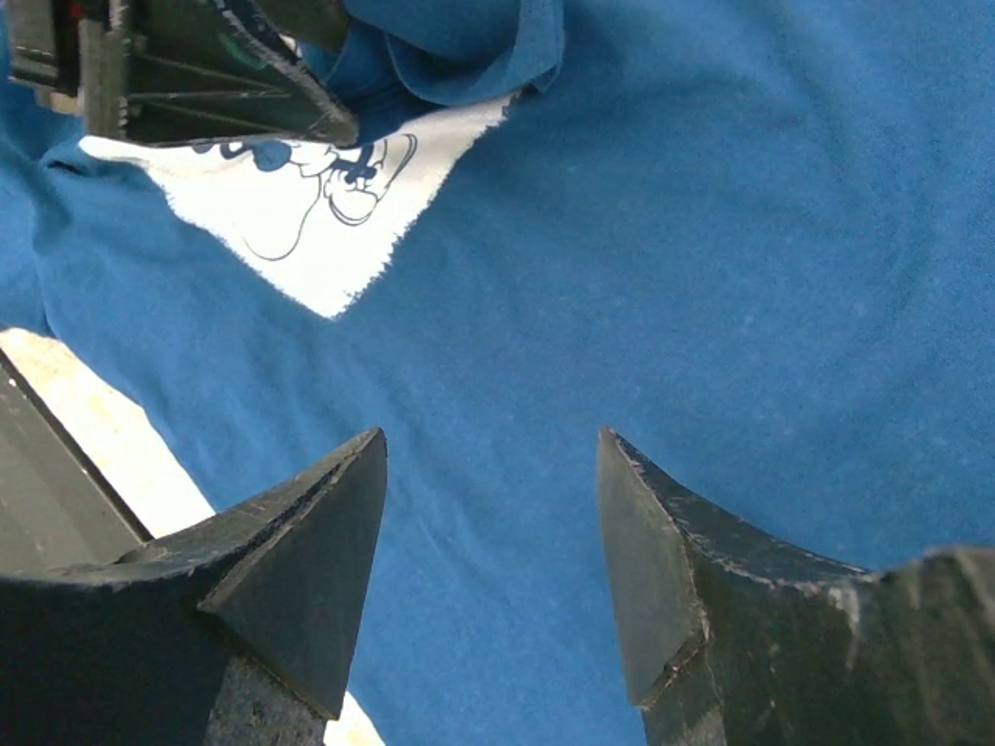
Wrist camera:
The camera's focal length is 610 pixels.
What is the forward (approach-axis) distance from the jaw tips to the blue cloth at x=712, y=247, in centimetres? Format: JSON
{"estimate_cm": 9.1}
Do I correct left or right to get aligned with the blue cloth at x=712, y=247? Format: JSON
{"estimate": "right"}
